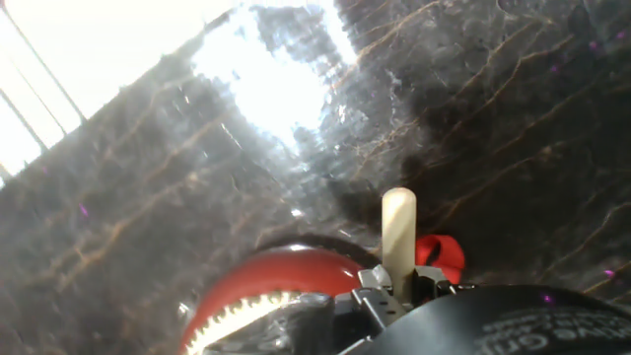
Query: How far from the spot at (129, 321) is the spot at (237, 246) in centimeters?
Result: About 12.6 cm apart.
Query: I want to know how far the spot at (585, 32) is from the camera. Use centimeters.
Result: About 35.0 cm from the camera.
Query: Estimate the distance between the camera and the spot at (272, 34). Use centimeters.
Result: Around 36.3 cm.
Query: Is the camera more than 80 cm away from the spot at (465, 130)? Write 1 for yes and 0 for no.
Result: 0
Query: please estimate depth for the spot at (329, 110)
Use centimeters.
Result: Approximately 37.1 cm.
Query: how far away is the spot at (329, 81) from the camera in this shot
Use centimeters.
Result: It's roughly 36.7 cm from the lens.
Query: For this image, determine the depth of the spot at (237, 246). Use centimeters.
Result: That's 39.7 cm.
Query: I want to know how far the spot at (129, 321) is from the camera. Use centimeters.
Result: 41.4 cm, roughly.
